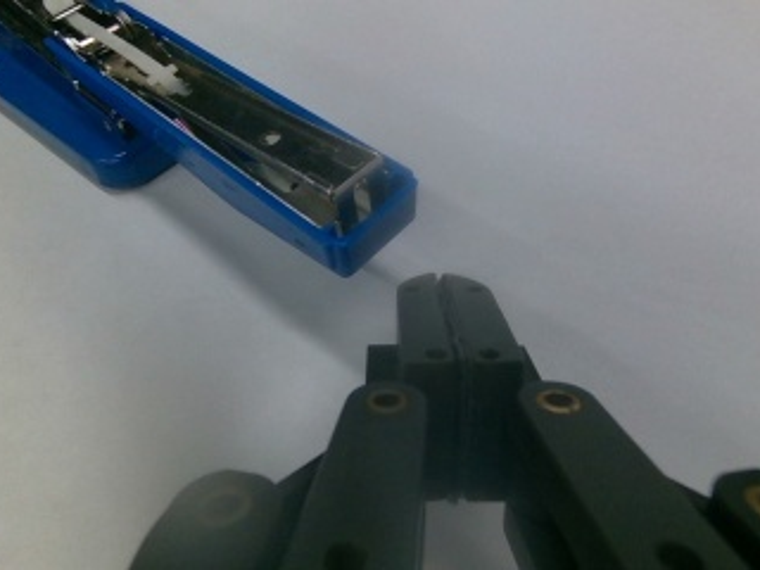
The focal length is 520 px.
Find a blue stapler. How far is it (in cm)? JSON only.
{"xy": [136, 105], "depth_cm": 12.6}
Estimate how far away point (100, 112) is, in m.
0.145
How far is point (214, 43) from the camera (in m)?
0.189
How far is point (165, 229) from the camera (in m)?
0.143
